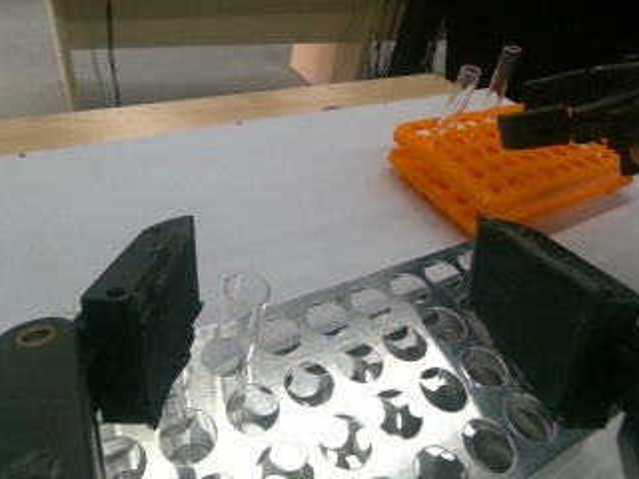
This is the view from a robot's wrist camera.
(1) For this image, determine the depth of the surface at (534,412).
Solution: 17.2 centimeters
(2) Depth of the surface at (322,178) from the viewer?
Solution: 39.7 centimeters
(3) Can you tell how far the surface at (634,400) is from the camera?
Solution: 7.5 centimeters
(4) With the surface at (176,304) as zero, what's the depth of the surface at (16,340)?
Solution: -2.2 centimeters
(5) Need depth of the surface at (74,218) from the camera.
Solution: 30.1 centimeters
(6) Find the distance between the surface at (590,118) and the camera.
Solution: 24.8 centimeters
